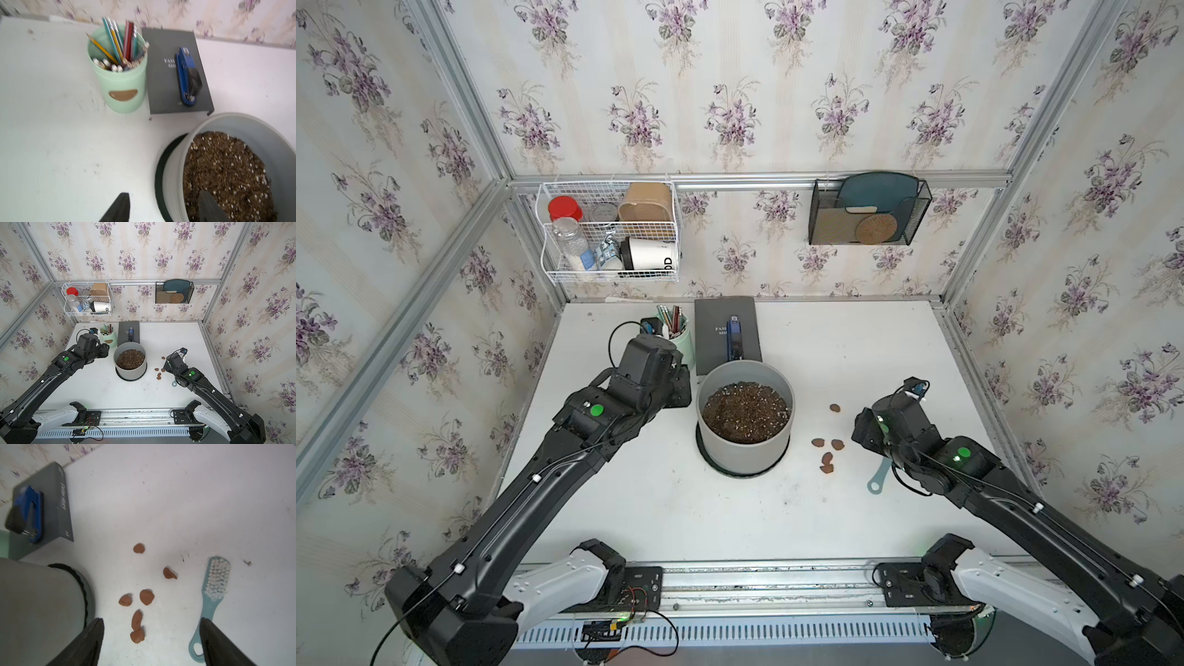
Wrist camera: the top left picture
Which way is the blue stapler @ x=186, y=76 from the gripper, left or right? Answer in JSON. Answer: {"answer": "right"}
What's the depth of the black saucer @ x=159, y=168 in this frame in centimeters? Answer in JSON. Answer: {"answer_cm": 34.2}
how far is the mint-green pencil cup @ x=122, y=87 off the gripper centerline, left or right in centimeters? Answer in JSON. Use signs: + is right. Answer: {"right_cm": -8.2}
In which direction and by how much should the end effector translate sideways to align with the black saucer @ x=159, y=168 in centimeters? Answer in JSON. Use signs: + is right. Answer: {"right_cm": -1.5}
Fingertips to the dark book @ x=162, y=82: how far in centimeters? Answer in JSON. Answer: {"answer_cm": 31.8}
